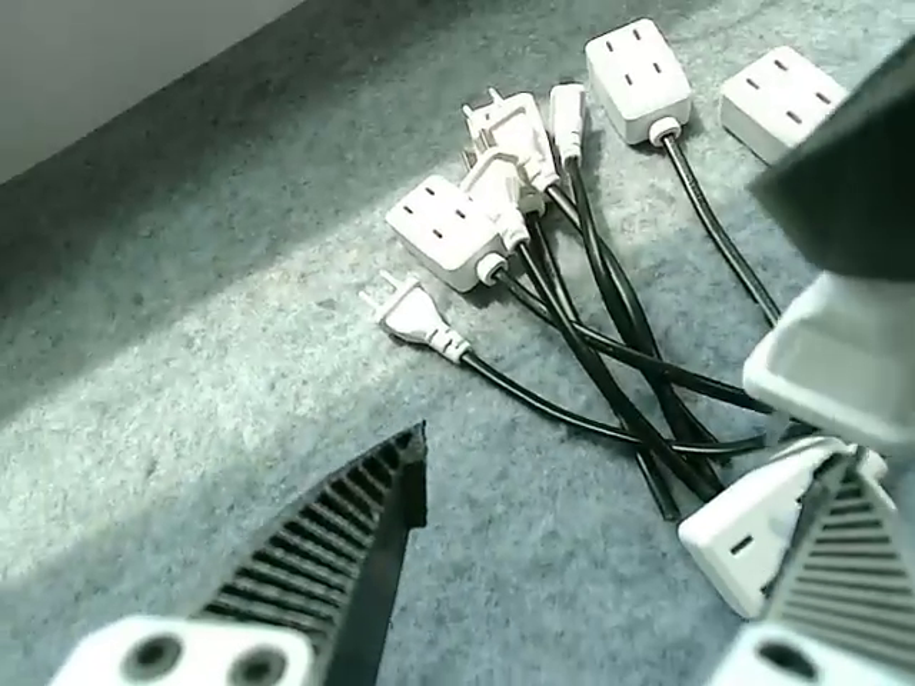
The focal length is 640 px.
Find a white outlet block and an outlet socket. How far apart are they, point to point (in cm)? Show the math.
White outlet block: pixel (744, 538), depth ≈ 16.7 cm
Outlet socket: pixel (446, 230), depth ≈ 24.9 cm
Offset in the image plane ≈ 12.2 cm
Depth offset = 24.9 − 16.7 = 8.2 cm
Distance = √(offset in the image plane² + depth offset²) = √(12.2² + 8.2²) = 14.7 cm
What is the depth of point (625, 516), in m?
0.202
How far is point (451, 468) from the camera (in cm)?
22.5
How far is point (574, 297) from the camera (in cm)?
24.2
